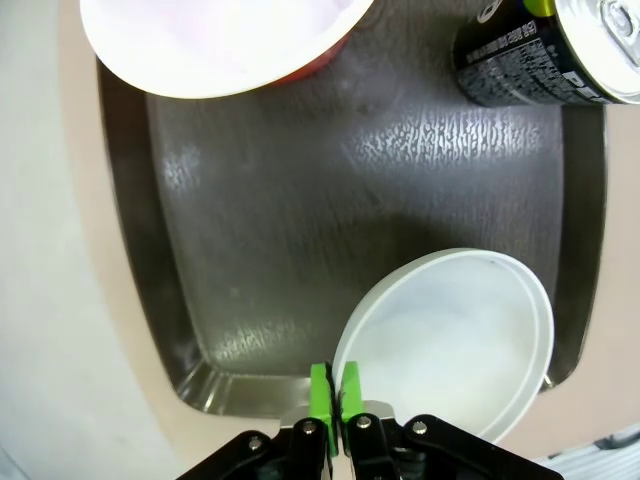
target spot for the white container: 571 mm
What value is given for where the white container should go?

The target spot for the white container is given as 571 mm.

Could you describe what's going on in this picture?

A gripper with two narrow jaws is at the rim of a pale round container, above a dark tray with raised edges. Another round container with a white inside and a drink can are near the top of the view. The tray rests on a light beige surface.

Tell me the distance from the viewpoint to the bowl @ (450, 341). Report lengths in centimetres.

About 16 cm from the camera.

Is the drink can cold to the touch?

Can't tell from a photo.

If I'm looking through this camera, how far away is the point at (596, 430) (centimetres)?

Estimated at 29 cm.

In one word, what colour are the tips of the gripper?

Green

